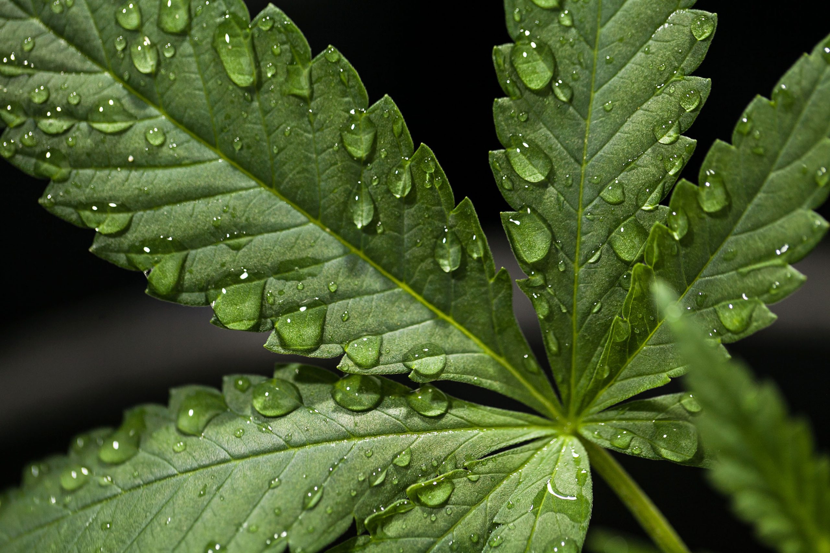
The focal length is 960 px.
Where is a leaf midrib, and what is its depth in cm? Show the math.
Pixel: (314, 220)
Edge pixels: (23, 8), (559, 411)
Apparent size = sqrt((559 - 23)^2 + (411 - 8)^2) = 671 px
True size ≈ 6.6 cm
Distance from the camera = focal length * true size / apparent size = 960 * 6.6 / 671 = 9.4 cm
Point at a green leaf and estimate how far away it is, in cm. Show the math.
Pixel: (649, 429)
Edge pixels: (581, 426), (695, 431)
Apparent size = sqrt((695 - 581)^2 + (431 - 426)^2) = 114 px
True size ≈ 1.1 cm
Distance from the camera = focal length * true size / apparent size = 960 * 1.1 / 114 = 9.3 cm
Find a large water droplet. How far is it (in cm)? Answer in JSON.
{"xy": [236, 50], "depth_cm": 8.6}
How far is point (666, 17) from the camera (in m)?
0.09
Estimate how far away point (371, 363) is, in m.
0.09
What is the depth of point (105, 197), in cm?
8.8
